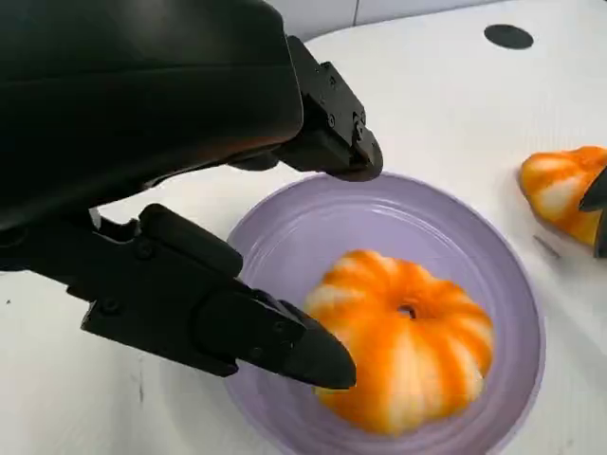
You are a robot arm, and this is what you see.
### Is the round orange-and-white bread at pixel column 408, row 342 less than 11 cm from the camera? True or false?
false

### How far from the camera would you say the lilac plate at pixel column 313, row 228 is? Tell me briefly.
The camera is 27.2 cm from the lilac plate at pixel column 313, row 228.

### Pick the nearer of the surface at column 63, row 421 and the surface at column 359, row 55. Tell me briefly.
Going with the surface at column 63, row 421.

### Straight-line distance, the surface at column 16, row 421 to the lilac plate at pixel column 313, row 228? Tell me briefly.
Estimated: 20.8 cm.

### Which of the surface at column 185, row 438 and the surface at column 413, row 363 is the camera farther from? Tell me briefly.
The farther one is the surface at column 185, row 438.

